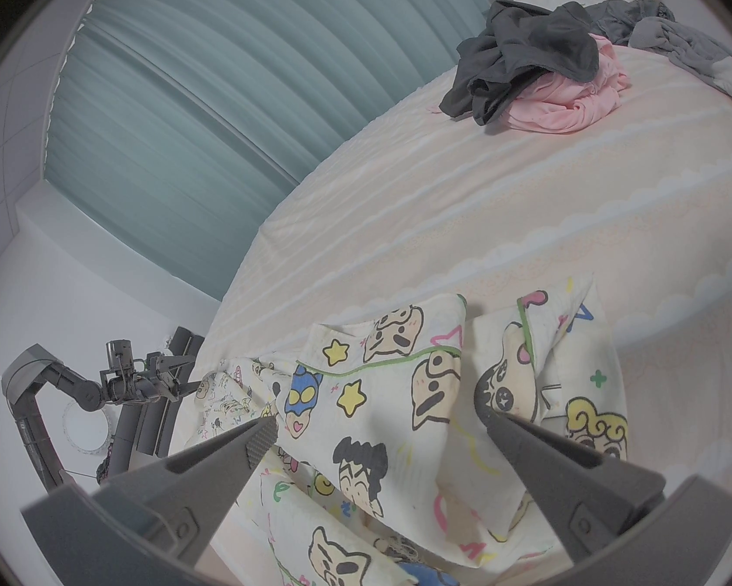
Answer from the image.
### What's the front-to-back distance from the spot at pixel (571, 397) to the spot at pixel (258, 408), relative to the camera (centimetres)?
14.9 cm

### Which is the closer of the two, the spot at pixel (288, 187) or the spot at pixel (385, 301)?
the spot at pixel (385, 301)

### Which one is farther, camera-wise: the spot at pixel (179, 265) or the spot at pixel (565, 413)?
the spot at pixel (179, 265)

